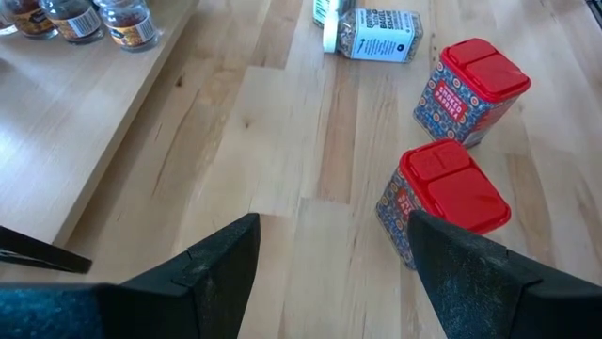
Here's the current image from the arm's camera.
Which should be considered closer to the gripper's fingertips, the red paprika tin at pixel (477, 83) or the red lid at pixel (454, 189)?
the red lid

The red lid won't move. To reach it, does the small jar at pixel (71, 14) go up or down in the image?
down

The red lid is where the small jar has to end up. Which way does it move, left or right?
right

